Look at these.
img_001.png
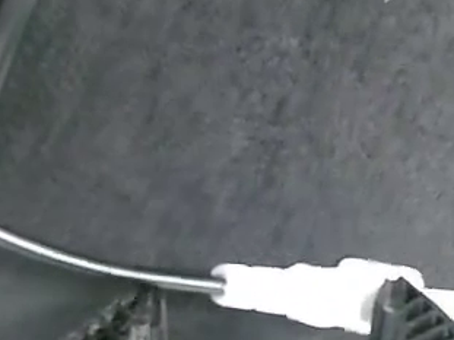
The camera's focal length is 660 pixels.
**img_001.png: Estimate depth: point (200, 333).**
Around 5.3 inches.

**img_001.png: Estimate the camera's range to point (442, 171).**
Around 5.7 inches.

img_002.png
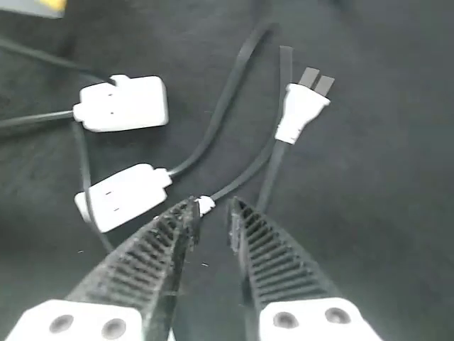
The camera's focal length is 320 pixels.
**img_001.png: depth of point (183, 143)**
Around 4.8 inches.

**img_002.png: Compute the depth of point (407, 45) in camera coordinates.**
Around 9.3 inches.

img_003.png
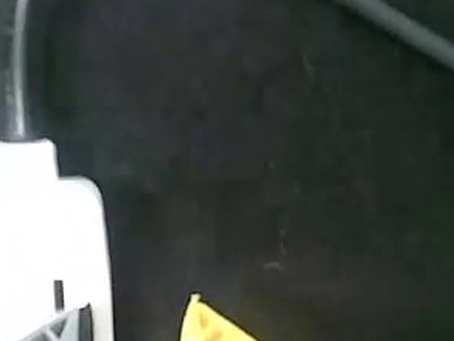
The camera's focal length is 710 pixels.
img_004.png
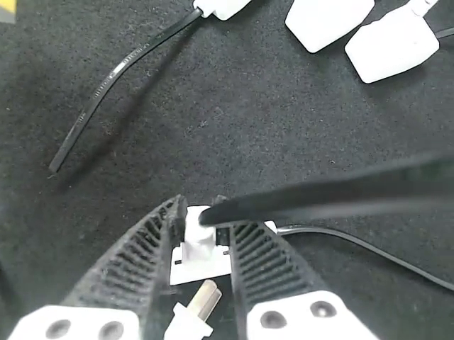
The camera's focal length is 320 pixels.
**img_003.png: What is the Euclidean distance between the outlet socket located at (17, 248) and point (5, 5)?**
Around 1.6 inches.

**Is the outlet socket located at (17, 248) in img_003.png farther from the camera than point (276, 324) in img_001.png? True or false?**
False.

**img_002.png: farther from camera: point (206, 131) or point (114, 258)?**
Point (206, 131).

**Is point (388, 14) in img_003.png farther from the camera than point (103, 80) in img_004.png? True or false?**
False.

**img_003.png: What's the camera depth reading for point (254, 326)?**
Around 5.3 inches.

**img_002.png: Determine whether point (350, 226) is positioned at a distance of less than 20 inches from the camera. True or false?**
True.

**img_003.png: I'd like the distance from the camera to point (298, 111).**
Around 5.0 inches.

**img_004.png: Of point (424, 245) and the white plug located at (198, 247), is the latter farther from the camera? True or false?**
False.

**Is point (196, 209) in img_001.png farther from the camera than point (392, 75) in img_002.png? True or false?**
False.

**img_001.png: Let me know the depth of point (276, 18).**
Around 4.8 inches.

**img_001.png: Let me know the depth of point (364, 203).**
Around 5.5 inches.

